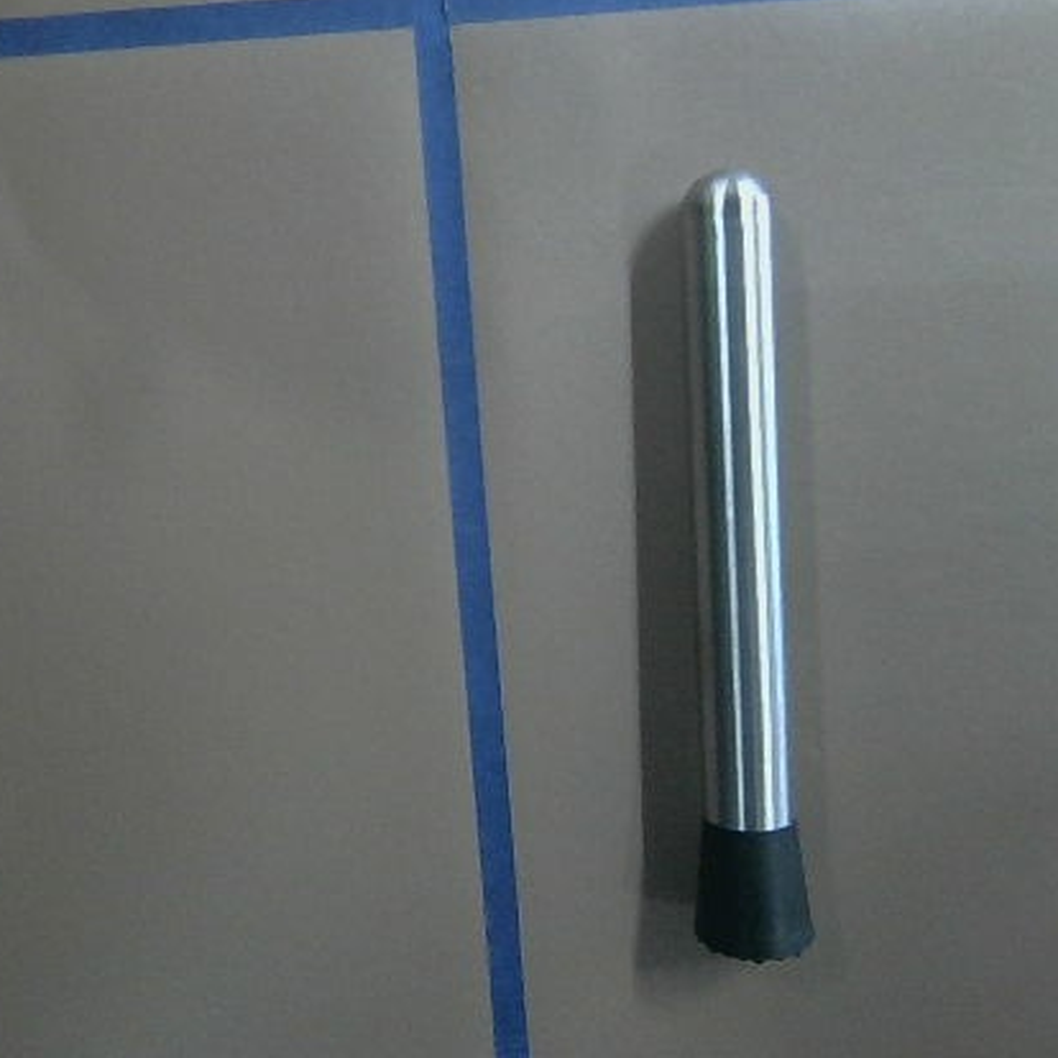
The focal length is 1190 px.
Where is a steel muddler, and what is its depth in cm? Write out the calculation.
Position in the image: (747, 596)
Edge pixels: (746, 174), (754, 961)
Apparent span = √((754 - 746)² + (961 - 174)²) = 787 px
Actual span ≈ 21.0 cm
Distance = focal length · actual span / apparent span = 1190 · 21.0 / 787 = 31.8 cm
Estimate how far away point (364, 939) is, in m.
0.341
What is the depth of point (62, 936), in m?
0.338
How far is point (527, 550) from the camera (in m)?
0.331
